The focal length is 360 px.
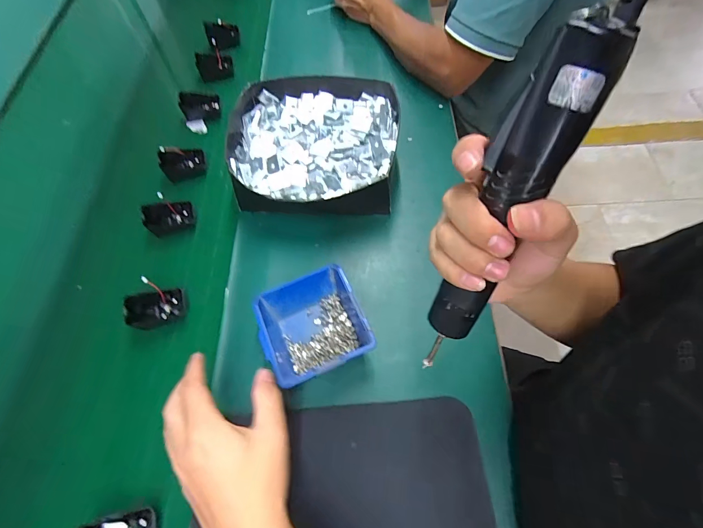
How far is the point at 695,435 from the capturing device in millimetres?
189

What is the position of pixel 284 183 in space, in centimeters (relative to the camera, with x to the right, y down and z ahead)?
(-9.2, -11.2, 49.8)

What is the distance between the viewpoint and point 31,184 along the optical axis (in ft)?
4.391

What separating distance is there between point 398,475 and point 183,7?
1.724 meters

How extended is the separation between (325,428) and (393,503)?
0.329 ft

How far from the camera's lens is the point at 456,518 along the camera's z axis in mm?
355

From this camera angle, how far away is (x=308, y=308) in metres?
0.465

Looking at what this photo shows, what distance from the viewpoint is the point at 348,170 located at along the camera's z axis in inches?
19.70

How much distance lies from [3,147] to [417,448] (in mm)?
1749

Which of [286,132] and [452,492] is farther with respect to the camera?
[286,132]

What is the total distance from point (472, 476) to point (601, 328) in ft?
0.650

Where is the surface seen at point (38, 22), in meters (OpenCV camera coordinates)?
(-1.010, -0.779, 1.162)

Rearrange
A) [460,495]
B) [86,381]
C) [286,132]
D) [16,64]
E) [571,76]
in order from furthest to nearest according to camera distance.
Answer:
[16,64] > [86,381] > [286,132] > [460,495] > [571,76]

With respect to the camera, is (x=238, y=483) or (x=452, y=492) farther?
(x=452, y=492)

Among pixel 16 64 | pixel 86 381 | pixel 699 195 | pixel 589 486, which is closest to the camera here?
pixel 589 486

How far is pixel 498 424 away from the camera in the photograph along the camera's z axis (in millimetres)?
391

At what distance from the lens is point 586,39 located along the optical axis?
0.164 m

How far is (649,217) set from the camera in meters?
1.348

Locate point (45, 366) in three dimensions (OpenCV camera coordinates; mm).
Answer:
(-563, 188, 663)

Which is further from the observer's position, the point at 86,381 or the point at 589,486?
the point at 86,381

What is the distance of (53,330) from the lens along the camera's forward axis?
2.300 feet

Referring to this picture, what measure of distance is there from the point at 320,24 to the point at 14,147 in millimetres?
1334

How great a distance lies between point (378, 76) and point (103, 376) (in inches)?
30.28
